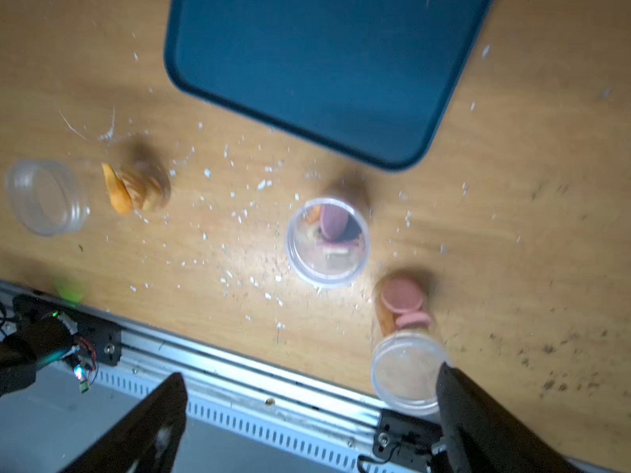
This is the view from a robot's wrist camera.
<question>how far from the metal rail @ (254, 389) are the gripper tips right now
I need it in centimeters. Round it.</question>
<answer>35</answer>
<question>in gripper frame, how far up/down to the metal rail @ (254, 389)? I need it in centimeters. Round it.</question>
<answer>down by 28</answer>
